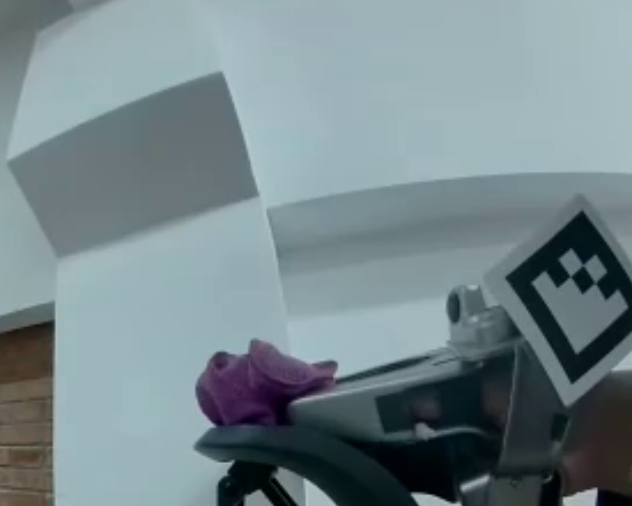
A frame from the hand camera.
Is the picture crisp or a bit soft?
A bit soft
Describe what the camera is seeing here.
The camera looks up at pale walls and an angular ceiling, with a patch of brick at the lower left. In the foreground, a gripper with a black and white square marker is at a bunched purple cloth, which sits on a dark curved surface.
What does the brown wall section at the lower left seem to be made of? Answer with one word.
Brick
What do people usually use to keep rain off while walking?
An umbrella
Can you tell how far the rag at (260,378) is from the camera in inches? Answer in a sentence.
The camera is 7.1 in from the rag at (260,378).
